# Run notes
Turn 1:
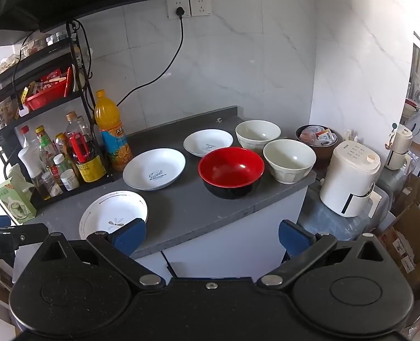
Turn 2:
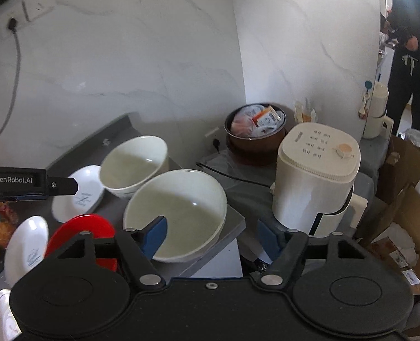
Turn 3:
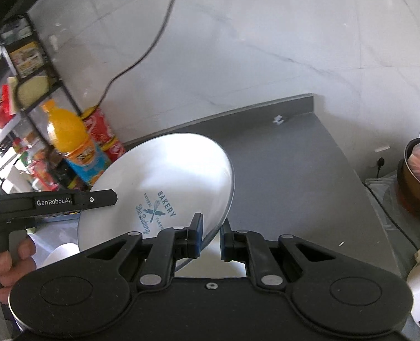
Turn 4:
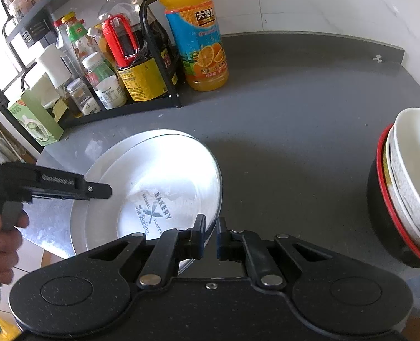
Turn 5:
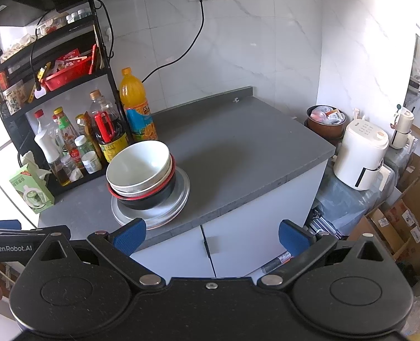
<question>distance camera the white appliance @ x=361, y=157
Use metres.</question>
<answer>0.636</answer>
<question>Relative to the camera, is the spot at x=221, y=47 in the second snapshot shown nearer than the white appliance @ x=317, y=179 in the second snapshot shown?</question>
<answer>no</answer>
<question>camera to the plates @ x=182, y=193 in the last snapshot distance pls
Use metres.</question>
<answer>0.443</answer>
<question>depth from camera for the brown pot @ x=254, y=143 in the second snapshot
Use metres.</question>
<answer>0.659</answer>
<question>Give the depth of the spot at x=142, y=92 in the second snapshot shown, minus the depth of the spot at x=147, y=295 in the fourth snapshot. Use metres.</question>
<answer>0.557</answer>
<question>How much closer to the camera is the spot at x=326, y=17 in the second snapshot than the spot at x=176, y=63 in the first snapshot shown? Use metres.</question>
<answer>0.284</answer>
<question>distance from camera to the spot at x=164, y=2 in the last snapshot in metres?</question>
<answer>0.525</answer>
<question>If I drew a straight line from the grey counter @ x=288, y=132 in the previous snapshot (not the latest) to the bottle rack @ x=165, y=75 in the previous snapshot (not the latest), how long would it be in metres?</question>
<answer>0.208</answer>
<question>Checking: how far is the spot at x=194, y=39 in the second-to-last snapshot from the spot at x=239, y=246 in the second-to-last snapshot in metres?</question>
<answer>0.301</answer>
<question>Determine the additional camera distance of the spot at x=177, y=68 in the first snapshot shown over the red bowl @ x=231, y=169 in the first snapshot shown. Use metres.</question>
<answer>0.141</answer>
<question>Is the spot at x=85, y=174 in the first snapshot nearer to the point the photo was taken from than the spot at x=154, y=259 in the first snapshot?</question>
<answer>no</answer>
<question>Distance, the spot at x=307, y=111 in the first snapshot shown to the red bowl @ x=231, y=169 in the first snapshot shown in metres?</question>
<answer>0.841</answer>
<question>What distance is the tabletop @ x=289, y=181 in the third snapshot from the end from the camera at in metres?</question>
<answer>0.342</answer>
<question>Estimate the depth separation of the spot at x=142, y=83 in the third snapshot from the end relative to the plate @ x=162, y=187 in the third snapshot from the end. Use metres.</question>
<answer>0.239</answer>
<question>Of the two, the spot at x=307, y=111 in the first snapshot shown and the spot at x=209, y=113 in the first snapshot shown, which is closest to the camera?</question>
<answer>spot at x=209, y=113 in the first snapshot shown</answer>
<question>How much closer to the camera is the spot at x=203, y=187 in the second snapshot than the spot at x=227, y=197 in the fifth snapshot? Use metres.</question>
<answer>0.174</answer>
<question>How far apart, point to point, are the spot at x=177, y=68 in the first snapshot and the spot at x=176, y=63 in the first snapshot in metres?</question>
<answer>0.022</answer>
